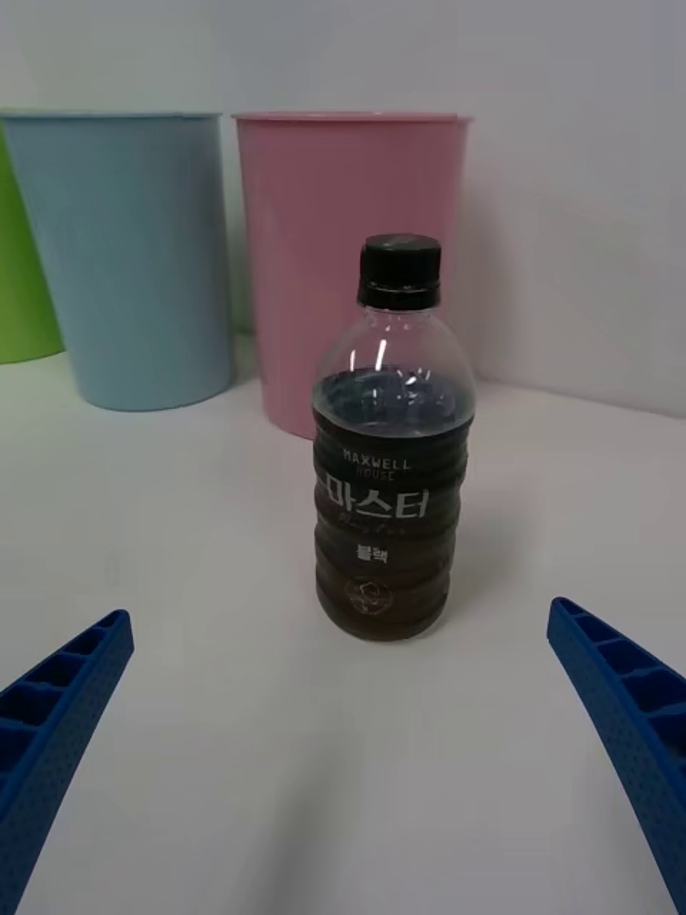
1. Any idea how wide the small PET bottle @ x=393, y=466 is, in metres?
around 0.062 m
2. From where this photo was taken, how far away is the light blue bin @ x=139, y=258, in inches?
around 16.6 in
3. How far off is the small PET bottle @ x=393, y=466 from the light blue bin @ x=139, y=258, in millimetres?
around 307 mm
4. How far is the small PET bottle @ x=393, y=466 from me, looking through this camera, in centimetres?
around 21.8 cm
